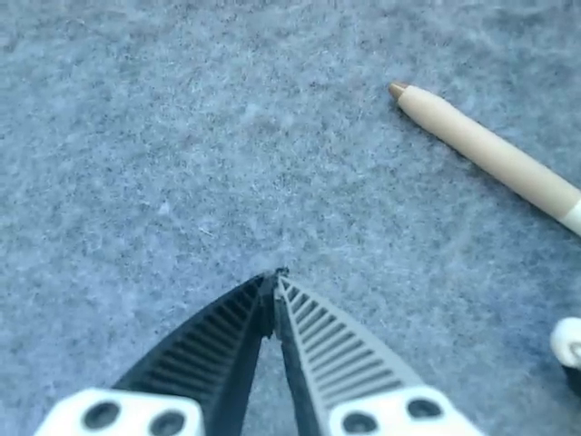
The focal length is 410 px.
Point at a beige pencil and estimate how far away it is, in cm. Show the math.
Pixel: (490, 151)
Endpoints: (481, 167), (500, 138)
Apparent size = sqrt((500 - 481)^2 + (167 - 138)^2) = 35 px
Actual size: about 1.1 cm
Depth = focal length * actual size / apparent size = 410 * 1.1 / 35 = 12.9 cm
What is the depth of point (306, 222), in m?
0.146
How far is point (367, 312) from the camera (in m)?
0.140
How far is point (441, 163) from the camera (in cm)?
13.9
